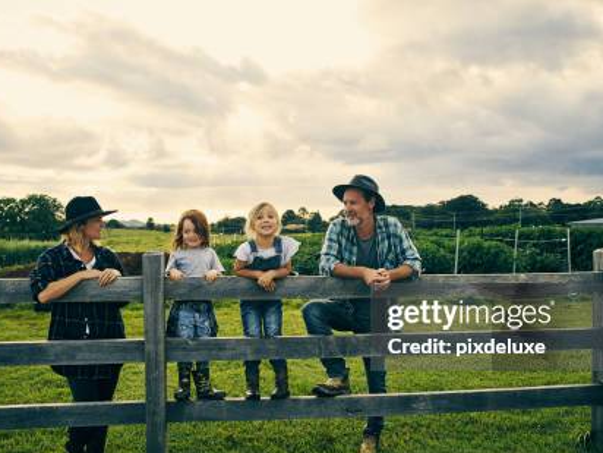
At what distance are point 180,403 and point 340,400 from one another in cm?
117

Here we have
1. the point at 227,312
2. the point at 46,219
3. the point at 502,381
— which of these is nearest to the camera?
the point at 502,381

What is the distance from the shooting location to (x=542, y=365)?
8.14 meters

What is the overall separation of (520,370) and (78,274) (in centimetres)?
613

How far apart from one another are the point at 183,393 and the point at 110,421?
54 centimetres

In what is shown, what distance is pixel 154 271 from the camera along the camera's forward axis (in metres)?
4.16

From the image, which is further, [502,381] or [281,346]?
[502,381]

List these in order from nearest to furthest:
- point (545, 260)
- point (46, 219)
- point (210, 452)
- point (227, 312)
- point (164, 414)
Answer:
point (164, 414) < point (210, 452) < point (227, 312) < point (545, 260) < point (46, 219)

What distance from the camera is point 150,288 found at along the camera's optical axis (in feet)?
13.6

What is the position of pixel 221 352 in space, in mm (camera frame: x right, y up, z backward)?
(-571, -901, -4285)

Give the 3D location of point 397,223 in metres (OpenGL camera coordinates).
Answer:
(0.82, 0.02, -5.18)

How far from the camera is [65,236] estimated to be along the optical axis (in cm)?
453

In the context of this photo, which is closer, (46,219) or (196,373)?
(196,373)

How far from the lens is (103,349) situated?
4175 mm

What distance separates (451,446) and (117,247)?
137 feet

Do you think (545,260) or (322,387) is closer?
(322,387)

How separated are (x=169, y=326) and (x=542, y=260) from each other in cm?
2273

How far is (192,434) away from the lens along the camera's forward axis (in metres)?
5.47

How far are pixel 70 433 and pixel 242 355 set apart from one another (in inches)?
60.9

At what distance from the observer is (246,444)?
205 inches

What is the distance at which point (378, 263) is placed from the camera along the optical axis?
512 cm

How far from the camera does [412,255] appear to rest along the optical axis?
480cm

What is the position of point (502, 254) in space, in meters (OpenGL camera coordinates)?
(7.55, -1.05, -22.73)
